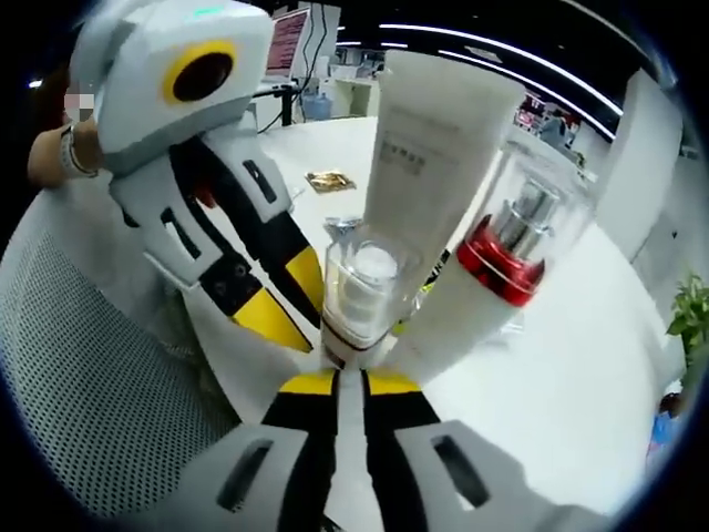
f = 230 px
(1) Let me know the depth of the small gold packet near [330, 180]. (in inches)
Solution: 13.7in
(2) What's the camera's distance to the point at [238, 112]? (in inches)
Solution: 3.5in
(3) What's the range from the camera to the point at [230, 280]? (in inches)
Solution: 3.6in
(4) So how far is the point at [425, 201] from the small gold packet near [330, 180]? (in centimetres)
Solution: 28.9cm
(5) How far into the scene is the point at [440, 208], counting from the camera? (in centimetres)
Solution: 8.5cm
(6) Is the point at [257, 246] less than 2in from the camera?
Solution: nope
